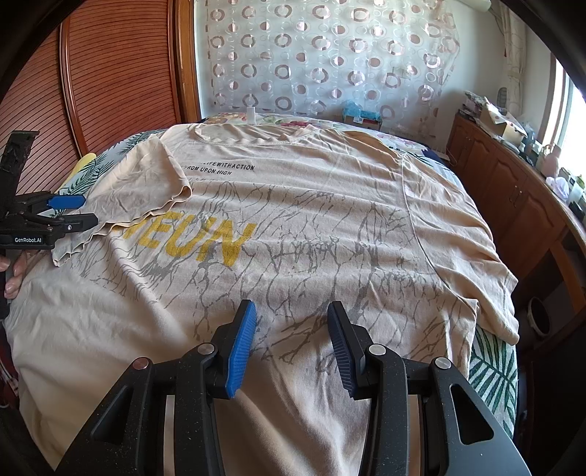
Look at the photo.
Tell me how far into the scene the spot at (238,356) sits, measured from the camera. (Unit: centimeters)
7.9 cm

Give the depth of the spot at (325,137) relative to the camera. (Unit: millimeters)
285 mm

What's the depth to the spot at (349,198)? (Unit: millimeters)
193 mm

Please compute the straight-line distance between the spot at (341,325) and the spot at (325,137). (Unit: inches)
10.6 in

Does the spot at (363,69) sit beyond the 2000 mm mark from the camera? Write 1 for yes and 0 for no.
0

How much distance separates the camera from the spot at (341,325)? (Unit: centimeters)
9.7 cm

